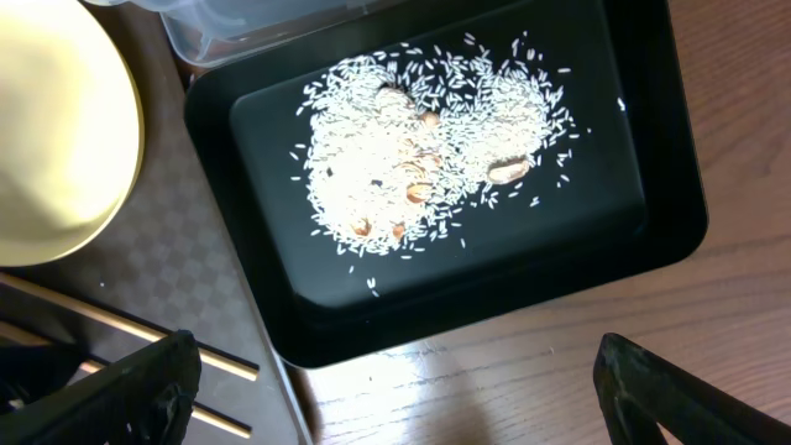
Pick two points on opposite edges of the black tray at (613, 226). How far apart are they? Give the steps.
Real size ~ 27.4 cm
Edges: (227, 226), (681, 90)
Size in pixels = sqrt((681 - 227)**2 + (226 - 90)**2) = 474 px
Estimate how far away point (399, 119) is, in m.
0.259
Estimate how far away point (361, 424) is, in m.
0.302
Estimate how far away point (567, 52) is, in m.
0.253
